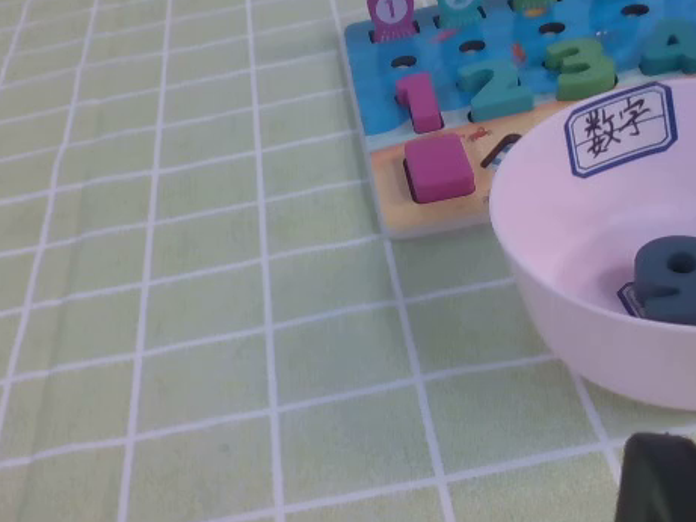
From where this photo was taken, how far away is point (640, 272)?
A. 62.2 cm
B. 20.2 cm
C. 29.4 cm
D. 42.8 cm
C.
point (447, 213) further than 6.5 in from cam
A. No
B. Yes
B.
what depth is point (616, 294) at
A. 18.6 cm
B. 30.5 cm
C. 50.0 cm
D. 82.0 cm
B.
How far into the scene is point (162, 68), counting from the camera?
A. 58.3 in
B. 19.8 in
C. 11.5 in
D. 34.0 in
B.
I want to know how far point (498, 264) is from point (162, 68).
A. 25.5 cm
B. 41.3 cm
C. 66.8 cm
A.
